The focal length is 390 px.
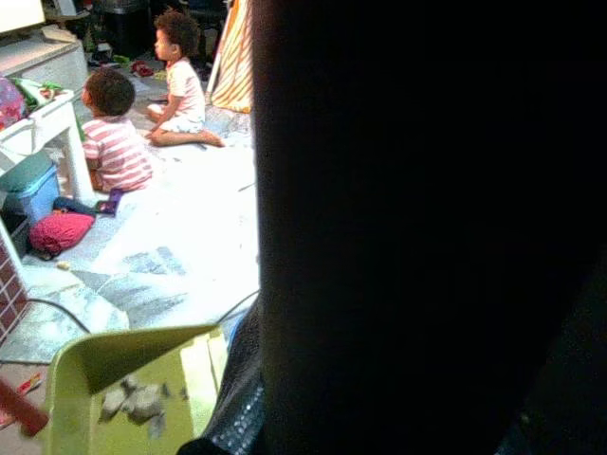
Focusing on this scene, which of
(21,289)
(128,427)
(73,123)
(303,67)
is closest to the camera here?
(303,67)

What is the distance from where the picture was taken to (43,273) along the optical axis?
114.0 centimetres

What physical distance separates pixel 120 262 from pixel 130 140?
50.6cm

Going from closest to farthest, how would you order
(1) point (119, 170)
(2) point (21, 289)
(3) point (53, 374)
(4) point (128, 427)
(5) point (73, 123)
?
(3) point (53, 374)
(4) point (128, 427)
(2) point (21, 289)
(5) point (73, 123)
(1) point (119, 170)

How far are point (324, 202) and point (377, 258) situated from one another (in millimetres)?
12

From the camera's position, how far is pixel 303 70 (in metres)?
0.059

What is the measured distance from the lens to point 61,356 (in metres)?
0.562

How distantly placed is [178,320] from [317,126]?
111.0cm

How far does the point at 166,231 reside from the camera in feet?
4.499

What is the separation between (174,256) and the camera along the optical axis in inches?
50.32

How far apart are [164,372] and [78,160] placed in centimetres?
95.9

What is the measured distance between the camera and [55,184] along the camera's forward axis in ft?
4.379

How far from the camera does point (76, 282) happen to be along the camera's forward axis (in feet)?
3.715

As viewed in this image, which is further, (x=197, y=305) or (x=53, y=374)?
(x=197, y=305)

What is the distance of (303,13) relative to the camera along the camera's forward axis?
0.058 m

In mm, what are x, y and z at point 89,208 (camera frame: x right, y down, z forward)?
(-758, -57, 1367)

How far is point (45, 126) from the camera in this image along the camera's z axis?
3.605ft

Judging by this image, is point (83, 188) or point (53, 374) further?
point (83, 188)

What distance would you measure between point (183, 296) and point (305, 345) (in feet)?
3.781

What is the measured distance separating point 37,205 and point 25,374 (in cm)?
56.7

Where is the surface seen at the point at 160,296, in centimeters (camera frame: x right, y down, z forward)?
(-42.1, 21.2, 113.8)

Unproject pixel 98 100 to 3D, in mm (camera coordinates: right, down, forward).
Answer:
(-717, -430, 1345)
